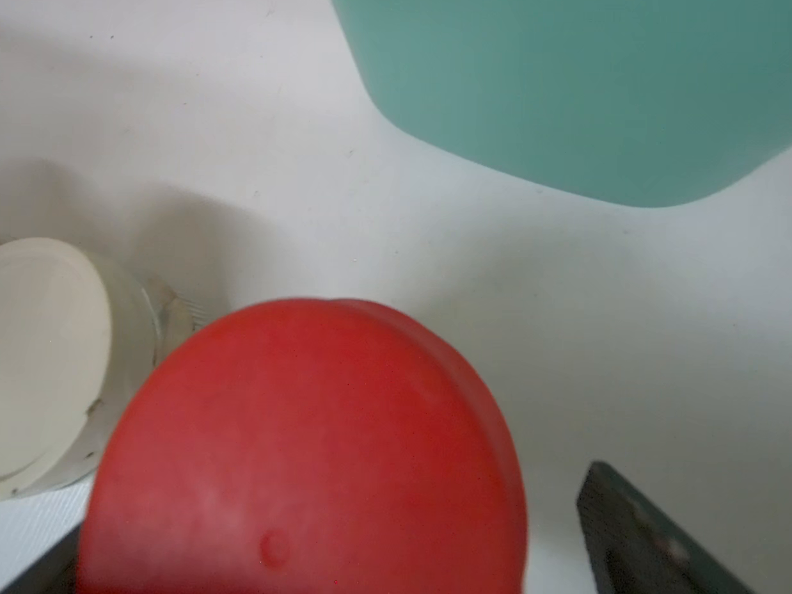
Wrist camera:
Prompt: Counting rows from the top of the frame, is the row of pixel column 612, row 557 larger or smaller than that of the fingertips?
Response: The row number is larger for pixel column 612, row 557.

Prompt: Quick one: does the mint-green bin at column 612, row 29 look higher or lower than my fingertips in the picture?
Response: In the picture, the mint-green bin at column 612, row 29 appears higher than the fingertips.

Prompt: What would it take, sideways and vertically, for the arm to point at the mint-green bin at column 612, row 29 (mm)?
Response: Go 56 millimeters to the right and 85 millimeters up.

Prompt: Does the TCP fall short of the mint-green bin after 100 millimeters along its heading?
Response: No.

